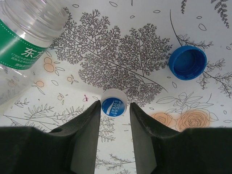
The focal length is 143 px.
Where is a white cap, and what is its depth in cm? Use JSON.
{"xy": [114, 106], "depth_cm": 14.1}
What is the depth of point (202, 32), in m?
0.129
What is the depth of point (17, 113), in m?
0.181
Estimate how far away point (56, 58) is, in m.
0.146
